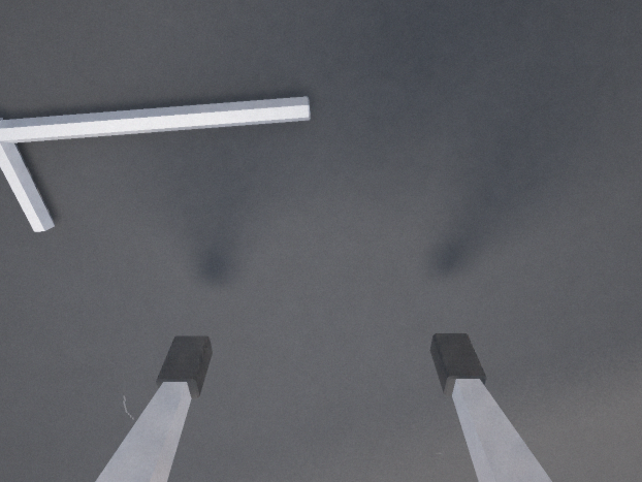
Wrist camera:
Q1. is the camera less than 8cm away from the hex key at 120,127
(A) No
(B) Yes
A1. A

Q2. What is the distance between the camera and the spot at pixel 531,63?
(A) 10cm
(B) 7cm
A2. A

Q3. Tell me how far into the scene the spot at pixel 128,425 sits, measured from the camera.
(A) 36cm
(B) 9cm
(C) 17cm
(D) 74cm
A3. C

Q4. What distance separates the spot at pixel 281,158 from the hex key at 120,127?
(A) 4cm
(B) 22cm
(C) 13cm
(D) 7cm
A4. A

Q5. Which one is more in the foreground, the spot at pixel 76,44 or the spot at pixel 251,253?
(A) the spot at pixel 76,44
(B) the spot at pixel 251,253
A5. A

Q6. Who's closer to the camera, the spot at pixel 206,312 or the spot at pixel 345,51?
(A) the spot at pixel 206,312
(B) the spot at pixel 345,51
A6. B

Q7. does the spot at pixel 281,158 sit further than 8cm away from the lens
(A) No
(B) Yes
A7. B

Q8. Measure how far the spot at pixel 251,253 and the spot at pixel 531,63 are from each other.
(A) 9cm
(B) 20cm
A8. A

